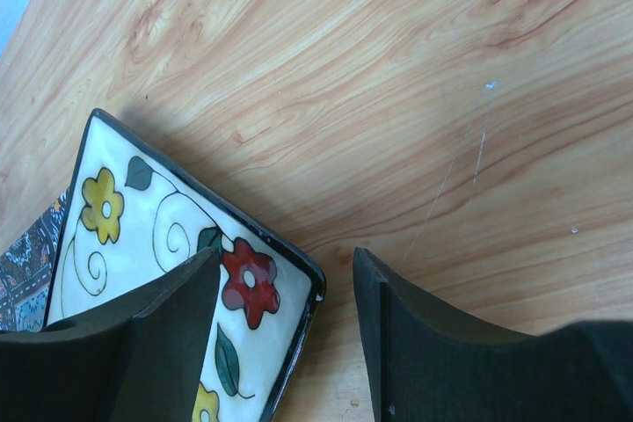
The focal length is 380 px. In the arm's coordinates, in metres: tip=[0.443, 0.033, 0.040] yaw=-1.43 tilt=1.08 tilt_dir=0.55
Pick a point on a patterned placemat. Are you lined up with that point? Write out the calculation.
Patterned placemat: pixel (2, 302)
Spot straight below the gripper: (297, 257)
Gap right in the image ≈ -0.413 m
Gap up in the image ≈ -0.064 m
Image right, in the arm's axes = (cos(yaw), sin(yaw)) = (cos(-1.43), sin(-1.43)) = (0.140, -0.990)
Image up, in the arm's axes = (-sin(yaw), cos(yaw)) = (0.990, 0.140)
Move = gap right * image right + gap up * image up = -0.413 * (0.140, -0.990) + (-0.064) * (0.990, 0.140) = (-0.121, 0.400) m
New position = tip + move = (0.443, 0.033) + (-0.121, 0.400) = (0.322, 0.433) m
Distance to move = sqrt((-0.121)^2 + 0.400^2) = 0.418 m
Lined up (within 0.02 m)? 0.418 >= 0.02, so no
